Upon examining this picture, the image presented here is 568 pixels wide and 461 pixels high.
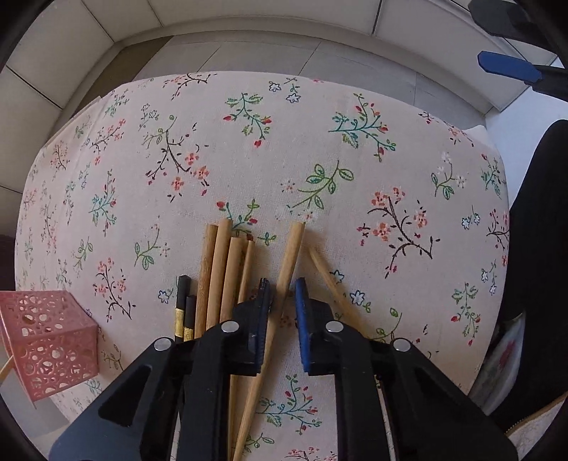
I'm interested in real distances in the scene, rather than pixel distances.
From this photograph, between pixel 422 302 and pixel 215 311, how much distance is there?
130 millimetres

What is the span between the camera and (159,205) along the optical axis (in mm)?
137

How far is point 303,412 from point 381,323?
82mm

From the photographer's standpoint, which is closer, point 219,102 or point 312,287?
point 312,287

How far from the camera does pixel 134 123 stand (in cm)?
15.1

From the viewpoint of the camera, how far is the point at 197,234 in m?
0.132

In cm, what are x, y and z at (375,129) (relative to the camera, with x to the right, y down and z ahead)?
(6.4, -7.2, 13.3)

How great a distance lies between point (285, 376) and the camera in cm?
11.6

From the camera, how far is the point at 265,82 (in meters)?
0.145

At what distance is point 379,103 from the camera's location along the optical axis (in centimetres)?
13.5

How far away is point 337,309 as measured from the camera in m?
0.121

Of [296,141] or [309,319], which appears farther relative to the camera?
[296,141]

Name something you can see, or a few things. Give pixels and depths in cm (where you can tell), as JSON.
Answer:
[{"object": "floral tablecloth", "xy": [284, 149], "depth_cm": 13.5}, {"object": "pink perforated holder", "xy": [50, 340]}, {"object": "dark-clothed person", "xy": [540, 248]}]

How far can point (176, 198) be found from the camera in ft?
0.448

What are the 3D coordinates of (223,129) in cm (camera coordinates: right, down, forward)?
(-4.4, -7.3, 14.1)

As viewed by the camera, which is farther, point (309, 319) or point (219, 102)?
point (219, 102)

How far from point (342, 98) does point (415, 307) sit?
155mm
